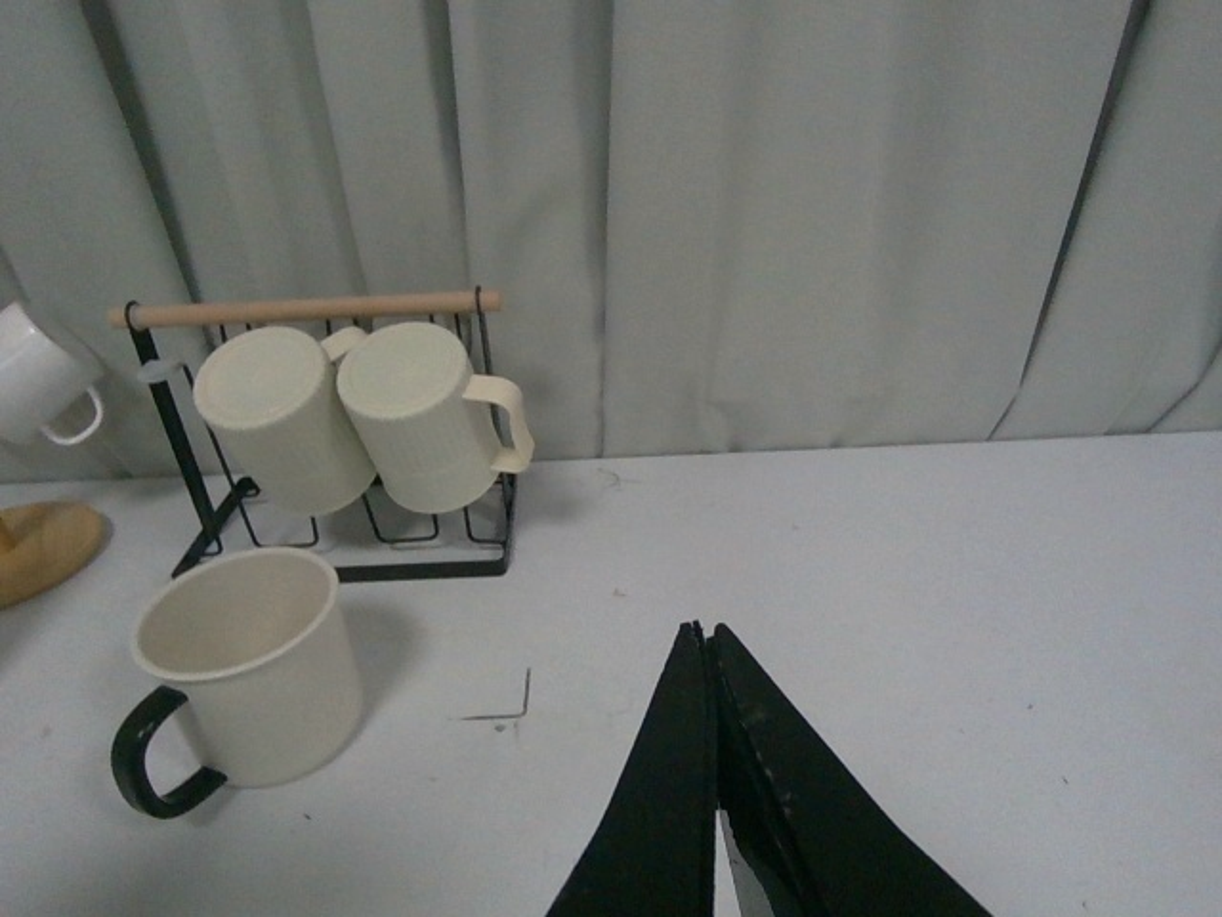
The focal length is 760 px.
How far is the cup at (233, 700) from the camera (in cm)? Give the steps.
Real span ≈ 11.2 cm
Endpoints: (192, 571), (260, 786)
Span in the image = √((260 - 192)² + (786 - 571)²) = 225 px
Distance = focal length · real span / span in the image = 760 · 11.2 / 225 = 37.8 cm
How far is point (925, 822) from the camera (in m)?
0.36
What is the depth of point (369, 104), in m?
0.46
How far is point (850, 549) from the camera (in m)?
0.53
